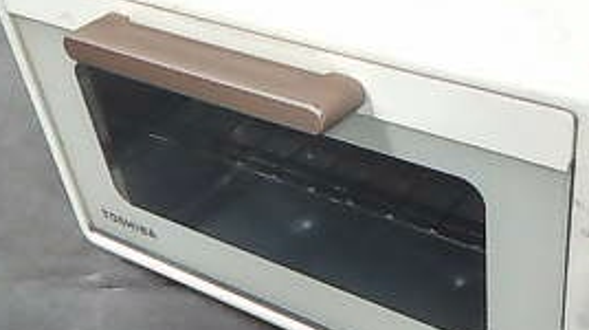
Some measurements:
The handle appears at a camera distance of 36.5 cm.
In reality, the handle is 2.3 cm wide.
